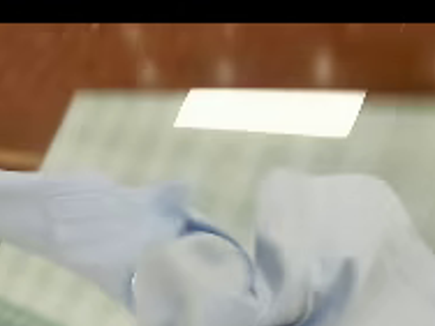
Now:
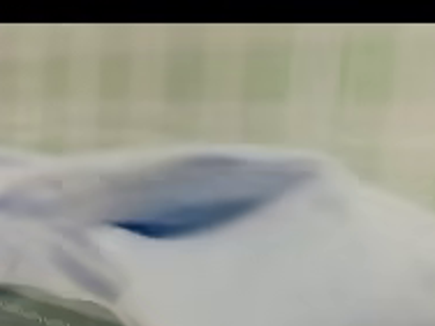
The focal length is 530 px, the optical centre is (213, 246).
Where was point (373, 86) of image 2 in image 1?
out of view
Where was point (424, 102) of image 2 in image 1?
out of view
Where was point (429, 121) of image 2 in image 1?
out of view
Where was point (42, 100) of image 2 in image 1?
[241, 200]
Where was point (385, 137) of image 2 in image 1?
out of view
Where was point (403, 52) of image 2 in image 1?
out of view
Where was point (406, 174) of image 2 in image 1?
out of view
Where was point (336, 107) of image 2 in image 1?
out of view
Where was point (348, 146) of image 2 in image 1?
out of view
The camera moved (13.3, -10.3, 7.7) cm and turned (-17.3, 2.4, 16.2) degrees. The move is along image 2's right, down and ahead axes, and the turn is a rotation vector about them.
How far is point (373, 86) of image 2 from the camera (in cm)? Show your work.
Same point in image 1: out of view, so can't triangulate
Depth ≈ 35.9 cm
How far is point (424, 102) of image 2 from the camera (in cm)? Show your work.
Same point in image 1: out of view, so can't triangulate
Depth ≈ 34.4 cm
